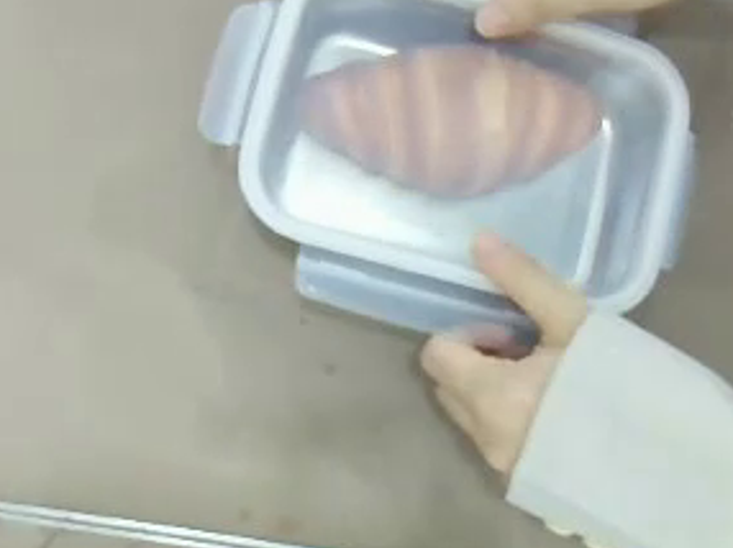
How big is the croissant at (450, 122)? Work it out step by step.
Real size ≈ 13.9 cm
Opposite edges: (309, 133), (598, 111)
Apparent size = √((598 − 309)² + (133 − 111)²) = 290 px
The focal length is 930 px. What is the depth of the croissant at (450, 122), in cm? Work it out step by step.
Distance = focal length × real size / apparent size = 930 × 13.9 / 290 = 44.6 cm
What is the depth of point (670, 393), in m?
0.348
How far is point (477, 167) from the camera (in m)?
0.421
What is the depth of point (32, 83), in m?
0.430
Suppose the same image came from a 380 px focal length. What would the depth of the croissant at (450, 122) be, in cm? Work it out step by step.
Distance = focal length × real size / apparent size = 380 × 13.9 / 290 = 18.2 cm
